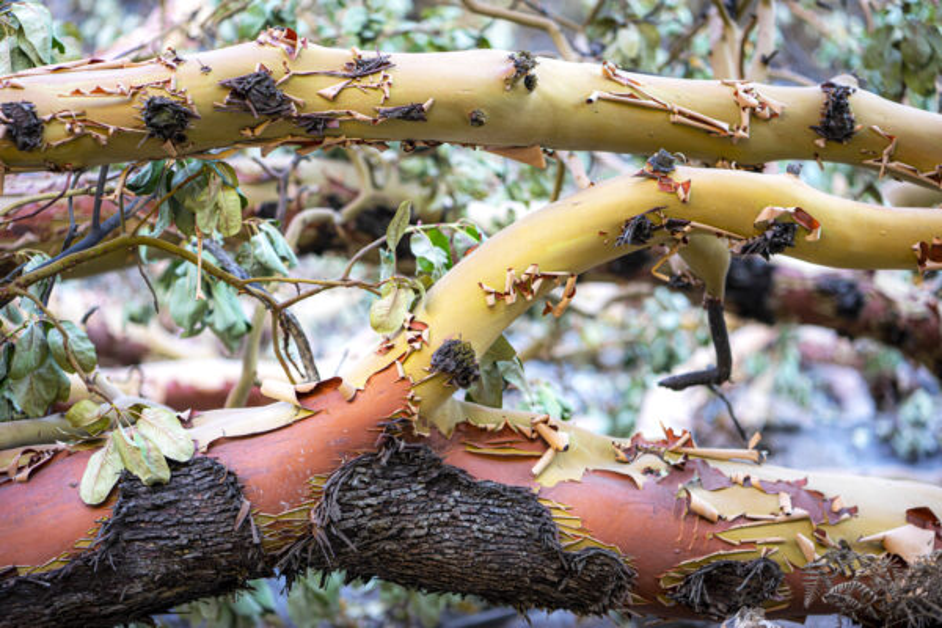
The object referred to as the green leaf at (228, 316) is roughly 0.3 feet long.
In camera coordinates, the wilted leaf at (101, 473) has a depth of 4.6 feet.
